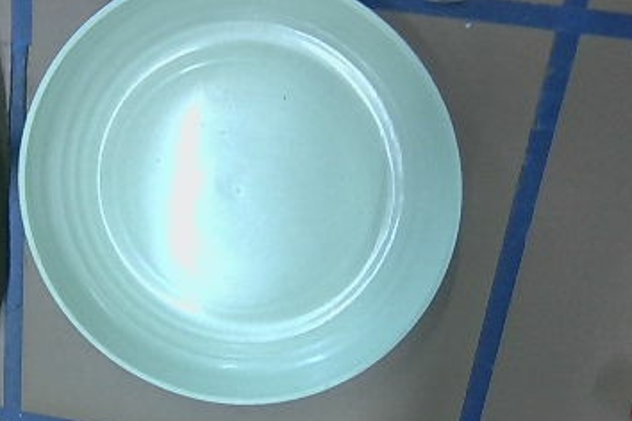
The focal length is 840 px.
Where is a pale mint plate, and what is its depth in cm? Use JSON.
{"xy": [241, 186], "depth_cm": 38.3}
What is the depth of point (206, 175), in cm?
38.3
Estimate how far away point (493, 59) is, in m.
0.354
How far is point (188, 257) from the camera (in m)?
0.398
